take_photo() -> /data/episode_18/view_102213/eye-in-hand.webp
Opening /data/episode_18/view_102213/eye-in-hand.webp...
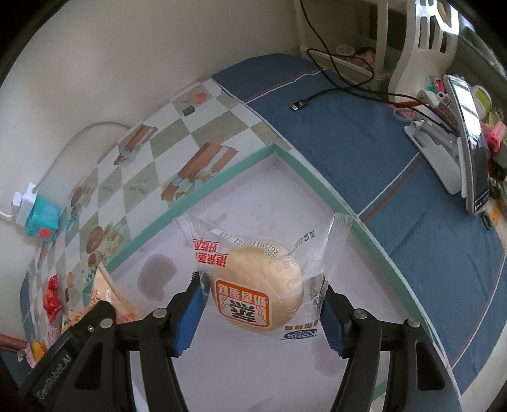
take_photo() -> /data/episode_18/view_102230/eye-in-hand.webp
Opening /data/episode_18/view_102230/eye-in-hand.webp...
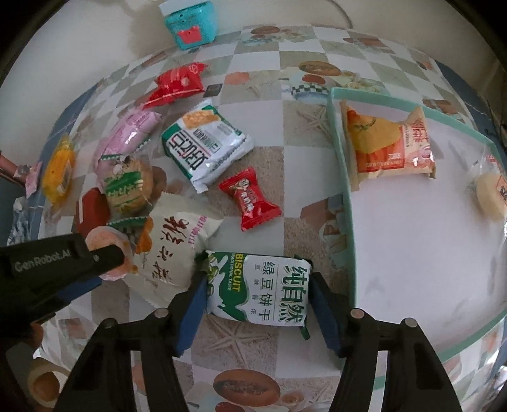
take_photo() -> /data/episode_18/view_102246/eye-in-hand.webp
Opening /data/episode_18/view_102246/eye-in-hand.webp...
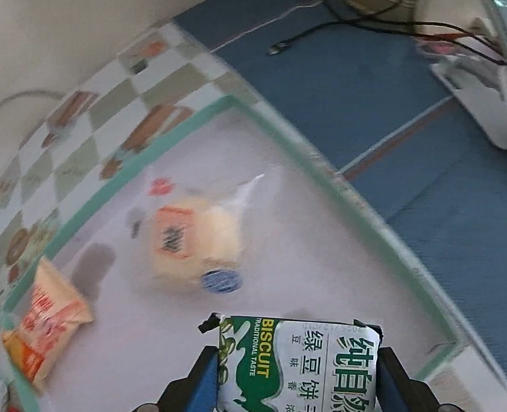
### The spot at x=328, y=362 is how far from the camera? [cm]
9.0 centimetres.

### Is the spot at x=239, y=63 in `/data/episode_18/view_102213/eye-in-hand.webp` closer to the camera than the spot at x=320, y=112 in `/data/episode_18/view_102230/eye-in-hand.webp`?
No.

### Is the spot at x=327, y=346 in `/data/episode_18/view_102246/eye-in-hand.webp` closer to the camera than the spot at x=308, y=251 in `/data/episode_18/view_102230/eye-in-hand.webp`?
Yes.

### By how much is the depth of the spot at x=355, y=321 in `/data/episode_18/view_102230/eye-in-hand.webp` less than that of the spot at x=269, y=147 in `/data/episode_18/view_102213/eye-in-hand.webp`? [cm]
10.5 centimetres.

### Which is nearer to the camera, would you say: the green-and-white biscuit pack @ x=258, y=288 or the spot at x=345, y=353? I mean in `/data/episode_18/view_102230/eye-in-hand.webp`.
The spot at x=345, y=353.

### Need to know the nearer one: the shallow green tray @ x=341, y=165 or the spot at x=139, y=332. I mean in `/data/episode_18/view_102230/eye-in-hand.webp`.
The spot at x=139, y=332.

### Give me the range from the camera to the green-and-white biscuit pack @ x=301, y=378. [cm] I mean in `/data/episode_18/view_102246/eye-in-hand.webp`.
9.0 centimetres.

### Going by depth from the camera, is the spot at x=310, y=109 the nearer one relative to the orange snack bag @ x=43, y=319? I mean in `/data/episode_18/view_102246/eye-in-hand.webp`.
No.

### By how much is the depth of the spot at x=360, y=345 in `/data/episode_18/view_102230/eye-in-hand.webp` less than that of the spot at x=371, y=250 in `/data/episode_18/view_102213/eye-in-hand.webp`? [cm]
7.5 centimetres.

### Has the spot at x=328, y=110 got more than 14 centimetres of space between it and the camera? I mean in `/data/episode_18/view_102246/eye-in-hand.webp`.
Yes.

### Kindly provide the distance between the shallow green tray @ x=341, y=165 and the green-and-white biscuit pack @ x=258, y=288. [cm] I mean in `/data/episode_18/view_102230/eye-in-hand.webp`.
9.6 centimetres.

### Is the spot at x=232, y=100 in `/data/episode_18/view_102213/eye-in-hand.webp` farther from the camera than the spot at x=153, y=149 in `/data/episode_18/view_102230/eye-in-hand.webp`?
Yes.

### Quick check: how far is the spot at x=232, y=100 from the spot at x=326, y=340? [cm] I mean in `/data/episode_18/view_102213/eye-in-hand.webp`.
32.6 centimetres.

